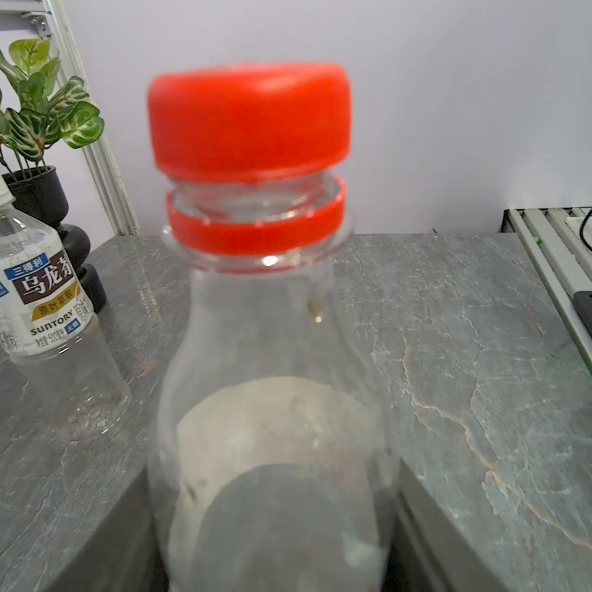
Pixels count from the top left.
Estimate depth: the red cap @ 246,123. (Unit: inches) Close to 2.1 inches.
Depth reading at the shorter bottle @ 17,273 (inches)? 9.3 inches, roughly.
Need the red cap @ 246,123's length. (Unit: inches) close to 1.3 inches
